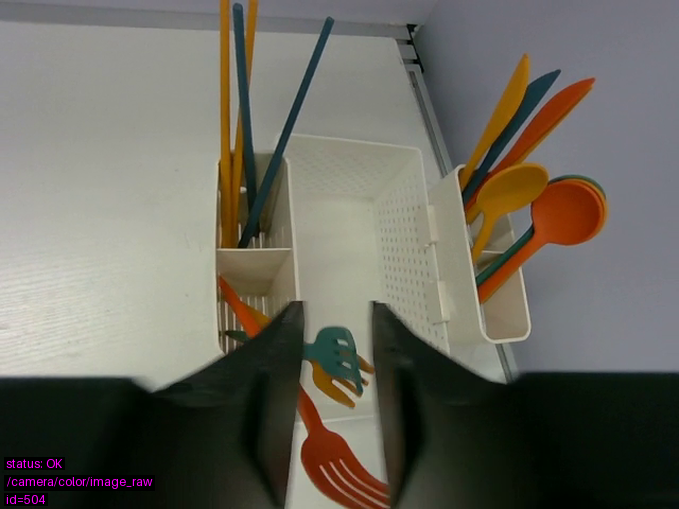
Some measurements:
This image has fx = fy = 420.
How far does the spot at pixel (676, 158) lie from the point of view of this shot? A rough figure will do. Around 0.31m.
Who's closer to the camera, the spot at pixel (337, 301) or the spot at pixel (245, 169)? The spot at pixel (245, 169).
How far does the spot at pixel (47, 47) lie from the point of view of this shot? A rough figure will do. Around 0.36m.
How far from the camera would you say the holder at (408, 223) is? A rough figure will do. Around 0.35m.
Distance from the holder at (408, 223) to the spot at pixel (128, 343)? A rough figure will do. Around 0.24m.
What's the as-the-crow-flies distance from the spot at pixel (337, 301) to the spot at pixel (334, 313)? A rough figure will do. Around 0.01m.
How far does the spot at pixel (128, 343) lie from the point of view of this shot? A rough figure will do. Around 0.32m.
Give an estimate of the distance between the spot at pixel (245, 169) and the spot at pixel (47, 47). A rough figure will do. Around 0.26m.
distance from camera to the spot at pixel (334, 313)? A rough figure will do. Around 0.38m.
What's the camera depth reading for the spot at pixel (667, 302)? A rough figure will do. Around 0.33m.
